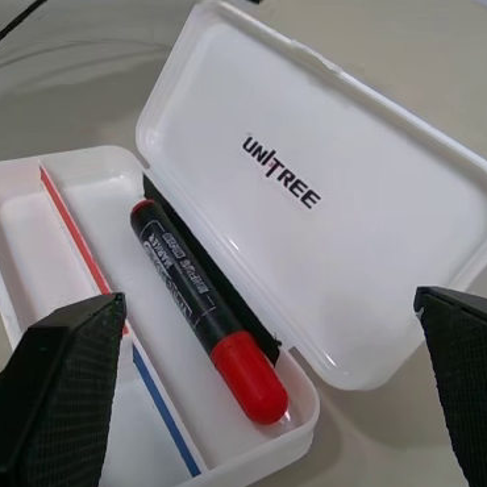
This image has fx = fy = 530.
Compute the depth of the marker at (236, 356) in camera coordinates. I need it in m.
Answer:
0.166 metres
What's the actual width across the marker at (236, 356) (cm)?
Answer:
1.4 centimetres
